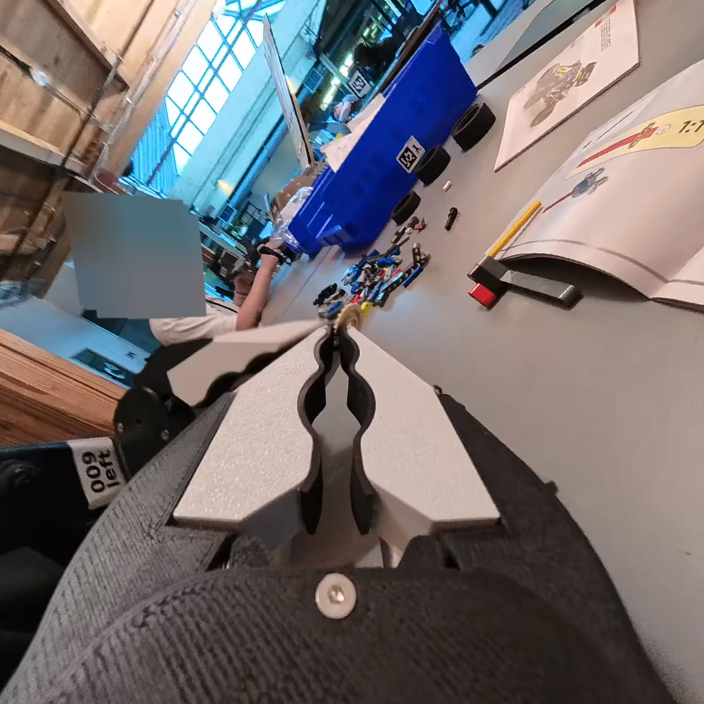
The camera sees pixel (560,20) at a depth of forty-one centimetres.
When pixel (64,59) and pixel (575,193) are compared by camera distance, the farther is pixel (64,59).
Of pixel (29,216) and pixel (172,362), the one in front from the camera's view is pixel (172,362).
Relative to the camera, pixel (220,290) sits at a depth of three hundred nine centimetres.
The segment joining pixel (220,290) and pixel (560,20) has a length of three hundred six centimetres.
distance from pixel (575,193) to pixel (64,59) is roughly five hundred twenty-one centimetres
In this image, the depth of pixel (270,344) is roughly sixteen centimetres.
